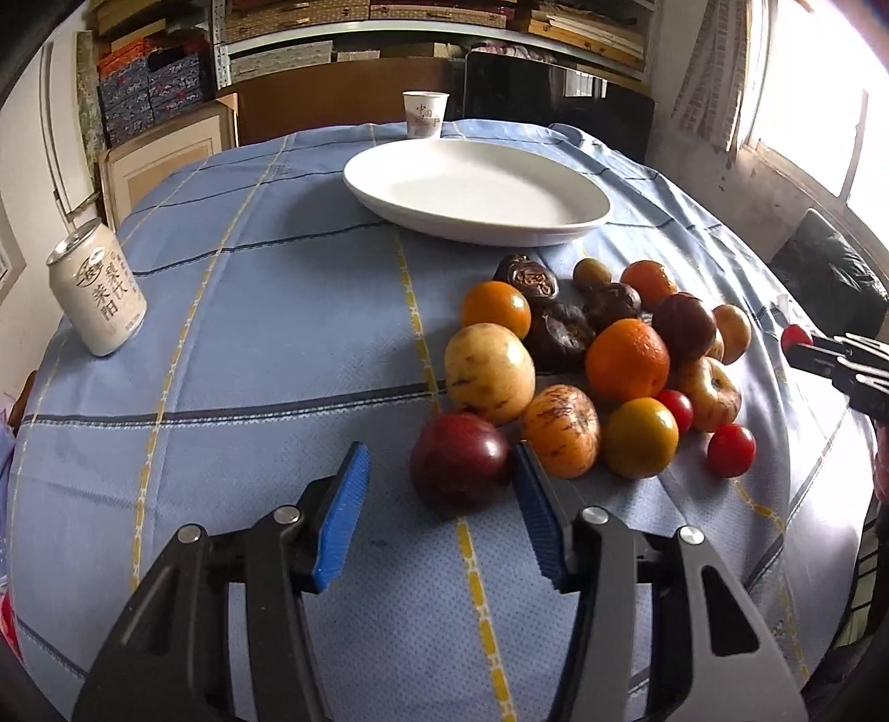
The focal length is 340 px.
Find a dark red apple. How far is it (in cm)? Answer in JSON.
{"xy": [460, 459], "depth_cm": 11.3}
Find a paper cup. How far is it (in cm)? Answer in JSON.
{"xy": [424, 113], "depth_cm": 42.6}
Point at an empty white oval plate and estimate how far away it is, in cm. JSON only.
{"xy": [477, 191], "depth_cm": 32.1}
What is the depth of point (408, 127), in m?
0.457
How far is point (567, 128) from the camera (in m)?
0.601
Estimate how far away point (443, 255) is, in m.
0.245
